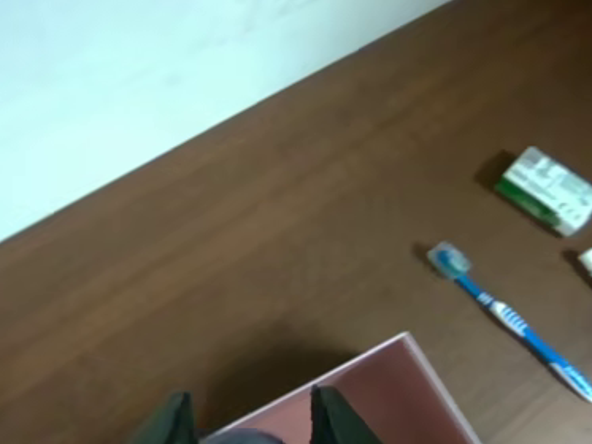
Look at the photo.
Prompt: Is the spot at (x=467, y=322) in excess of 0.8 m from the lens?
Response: No.

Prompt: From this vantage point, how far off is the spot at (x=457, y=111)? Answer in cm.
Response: 61.0 cm.

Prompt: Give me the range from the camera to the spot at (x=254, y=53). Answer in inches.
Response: 20.8 in.

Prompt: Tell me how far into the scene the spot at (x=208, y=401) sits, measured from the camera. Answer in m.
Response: 0.447 m.

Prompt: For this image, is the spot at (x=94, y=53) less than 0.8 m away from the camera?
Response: Yes.

